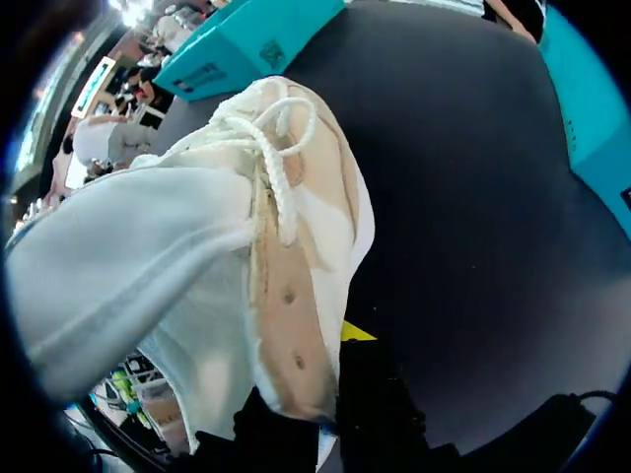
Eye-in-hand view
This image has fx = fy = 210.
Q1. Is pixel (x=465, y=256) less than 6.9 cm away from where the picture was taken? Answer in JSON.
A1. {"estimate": false}

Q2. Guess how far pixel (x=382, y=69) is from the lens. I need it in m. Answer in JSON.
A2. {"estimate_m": 0.182}

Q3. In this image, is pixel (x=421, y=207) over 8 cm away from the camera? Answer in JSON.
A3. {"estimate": true}

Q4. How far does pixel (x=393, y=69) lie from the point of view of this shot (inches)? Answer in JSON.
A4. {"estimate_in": 6.9}

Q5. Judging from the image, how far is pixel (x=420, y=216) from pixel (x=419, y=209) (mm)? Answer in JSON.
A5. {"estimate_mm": 6}

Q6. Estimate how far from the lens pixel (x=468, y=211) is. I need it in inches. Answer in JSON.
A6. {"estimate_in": 5.7}

